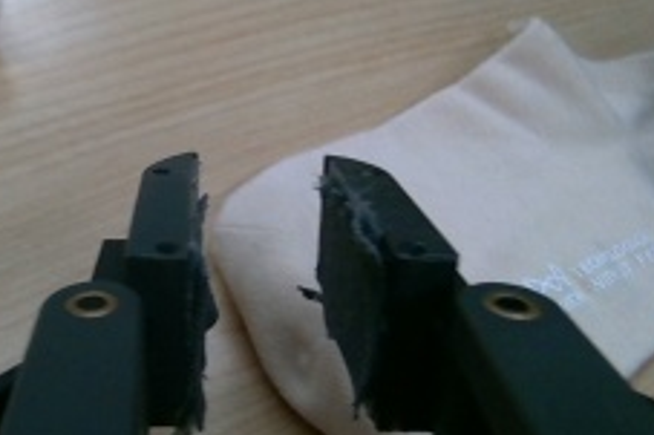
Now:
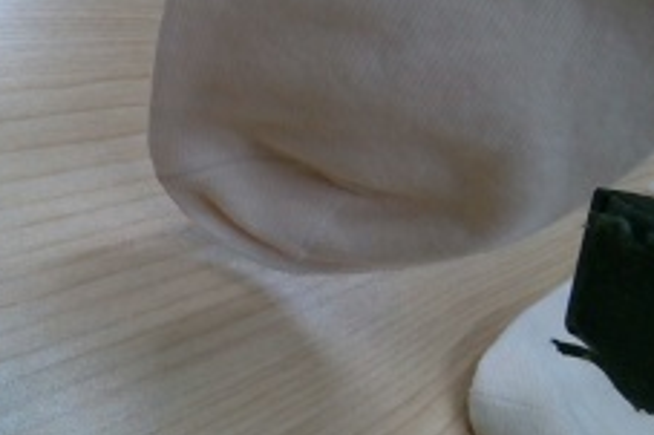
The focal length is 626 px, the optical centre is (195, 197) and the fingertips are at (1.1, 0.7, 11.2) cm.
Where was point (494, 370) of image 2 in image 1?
[239, 201]
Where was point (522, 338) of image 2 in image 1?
[285, 172]
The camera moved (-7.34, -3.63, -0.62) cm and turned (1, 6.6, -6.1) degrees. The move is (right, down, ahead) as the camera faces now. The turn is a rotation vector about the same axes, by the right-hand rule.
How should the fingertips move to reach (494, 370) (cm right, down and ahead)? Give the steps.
Same point in image 1: (239, 201)
Lens distortion: small
Without the rotation = (239, 201) rotated by (-1, -6.6, 6.1) degrees = (166, 213)
Disparity in x = 166 - 494 = -328 px
Pixels from centre = 166 - 195 = -29 px
Depth = (focal length * move right - pixels from centre * move ahead) / disparity = (626 * (-7.34) - (-29) * (-0.62)) / (-328) = (-4594.84 - 17.98) / (-328) = -4612.82 / (-328) = 14.1 cm
Right of the camera = (x - centre x) * depth / focal length = (494 - 195) * 14.1 / 626 = 6.7 cm
Down from the camera = (y - centre y) * depth / focal length = (370 - 197) * 14.1 / 626 = 3.9 cm
Offset = (right, down, depth) - fingertips = (6.7, 3.9, 14.1) - (1.1, 0.7, 11.2) = (5.6, 3.2, 2.9) cm
Between the fingers? no
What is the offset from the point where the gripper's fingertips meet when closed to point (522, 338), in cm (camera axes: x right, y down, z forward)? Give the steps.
Same point in image 1: (285, 172)
Lens distortion: small
Without the rotation = (285, 172) rotated by (-1, -6.6, 6.1) degrees = (214, 189)
Disparity in x = 214 - 522 = -308 px
Pixels from centre = 214 - 195 = 19 px
Depth = (focal length * move right - pixels from centre * move ahead) / disparity = (626 * (-7.34) - 19 * (-0.62)) / (-308) = (-4594.84 - (-11.78)) / (-308) = -4583.06 / (-308) = 14.9 cm
Right of the camera = (x - centre x) * depth / focal length = (522 - 195) * 14.9 / 626 = 7.8 cm
Down from the camera = (y - centre y) * depth / focal length = (338 - 197) * 14.9 / 626 = 3.4 cm
Offset = (right, down, depth) - fingertips = (7.8, 3.4, 14.9) - (1.1, 0.7, 11.2) = (6.7, 2.7, 3.7) cm
Between the fingers? no
